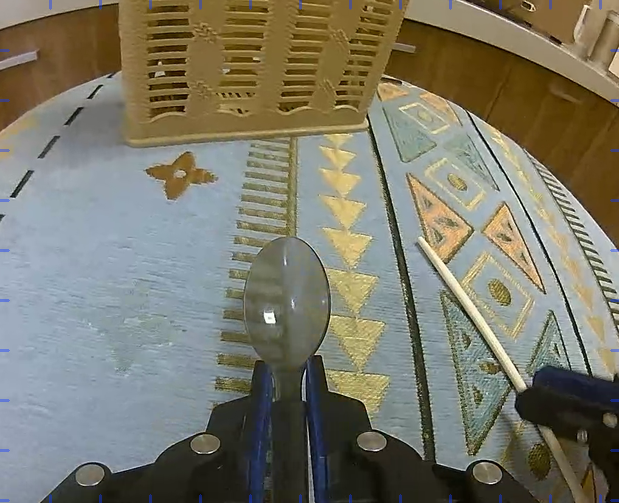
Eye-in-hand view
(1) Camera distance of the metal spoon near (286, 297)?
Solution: About 5 inches.
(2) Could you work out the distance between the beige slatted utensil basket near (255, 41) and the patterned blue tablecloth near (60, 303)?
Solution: About 7 inches.
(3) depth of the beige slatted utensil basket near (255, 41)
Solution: About 8 inches.
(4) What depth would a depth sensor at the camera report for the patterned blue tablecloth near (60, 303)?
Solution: About 6 inches.
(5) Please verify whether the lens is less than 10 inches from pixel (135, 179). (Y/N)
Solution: Y.
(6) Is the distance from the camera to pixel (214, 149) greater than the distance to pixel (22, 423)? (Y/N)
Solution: Y.
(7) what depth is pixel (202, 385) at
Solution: About 5 inches.
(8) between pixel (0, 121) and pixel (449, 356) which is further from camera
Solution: Pixel (0, 121).
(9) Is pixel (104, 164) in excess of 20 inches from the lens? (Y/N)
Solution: N.
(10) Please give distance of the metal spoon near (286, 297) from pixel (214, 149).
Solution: About 6 inches.
